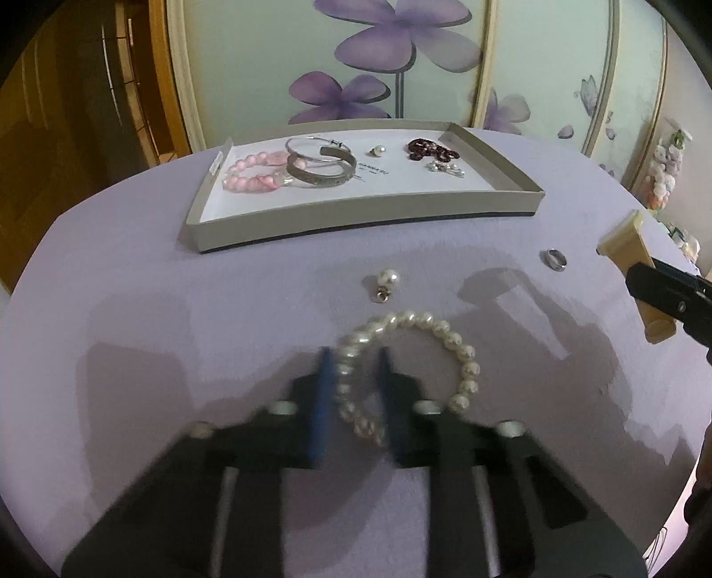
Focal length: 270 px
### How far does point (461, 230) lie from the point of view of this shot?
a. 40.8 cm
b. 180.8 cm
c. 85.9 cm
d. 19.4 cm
d

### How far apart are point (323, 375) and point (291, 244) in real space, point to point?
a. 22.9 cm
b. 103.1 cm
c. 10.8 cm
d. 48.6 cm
c

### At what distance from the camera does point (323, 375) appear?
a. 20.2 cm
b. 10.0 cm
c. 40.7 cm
b

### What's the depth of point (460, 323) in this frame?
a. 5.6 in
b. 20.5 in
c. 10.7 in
a

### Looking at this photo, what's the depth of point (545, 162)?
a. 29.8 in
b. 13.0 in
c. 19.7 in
b

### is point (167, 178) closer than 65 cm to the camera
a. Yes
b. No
a

